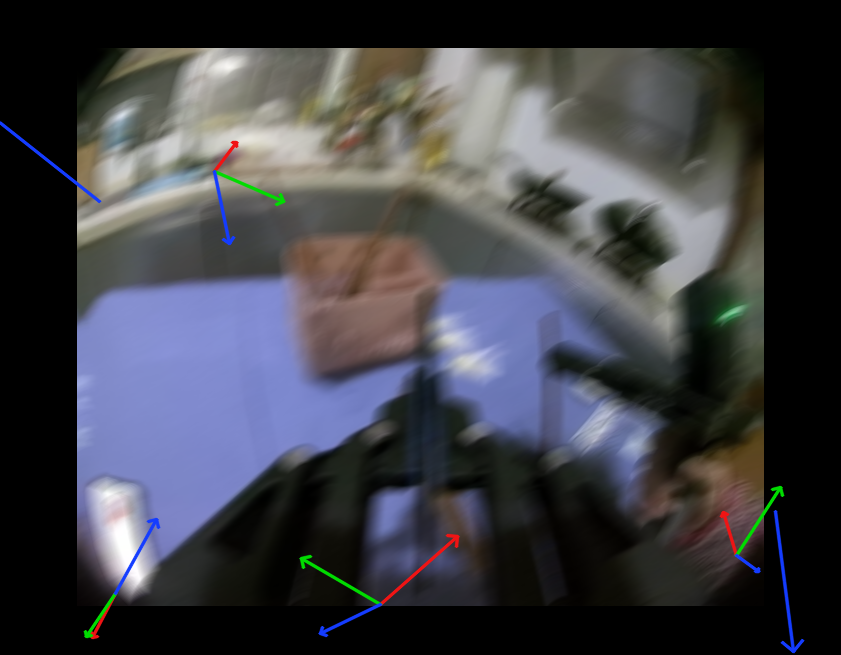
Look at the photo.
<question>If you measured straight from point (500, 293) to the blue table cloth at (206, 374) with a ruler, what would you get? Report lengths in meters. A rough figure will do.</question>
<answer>0.55 m</answer>
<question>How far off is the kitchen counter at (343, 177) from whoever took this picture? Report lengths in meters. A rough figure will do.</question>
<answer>0.69 m</answer>
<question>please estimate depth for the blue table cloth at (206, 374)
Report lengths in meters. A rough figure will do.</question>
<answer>0.22 m</answer>
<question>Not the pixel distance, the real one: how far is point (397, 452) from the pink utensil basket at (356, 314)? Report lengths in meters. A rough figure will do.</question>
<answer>0.19 m</answer>
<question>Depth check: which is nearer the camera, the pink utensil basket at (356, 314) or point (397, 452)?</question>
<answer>point (397, 452)</answer>
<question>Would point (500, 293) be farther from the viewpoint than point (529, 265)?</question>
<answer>no</answer>
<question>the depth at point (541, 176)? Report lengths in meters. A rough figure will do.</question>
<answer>1.05 m</answer>
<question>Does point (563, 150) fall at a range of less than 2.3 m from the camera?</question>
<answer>yes</answer>
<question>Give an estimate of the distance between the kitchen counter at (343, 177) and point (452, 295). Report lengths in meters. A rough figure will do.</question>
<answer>0.52 m</answer>
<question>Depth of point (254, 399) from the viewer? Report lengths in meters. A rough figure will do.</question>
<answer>0.22 m</answer>
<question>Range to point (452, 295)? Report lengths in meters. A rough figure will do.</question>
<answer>0.50 m</answer>
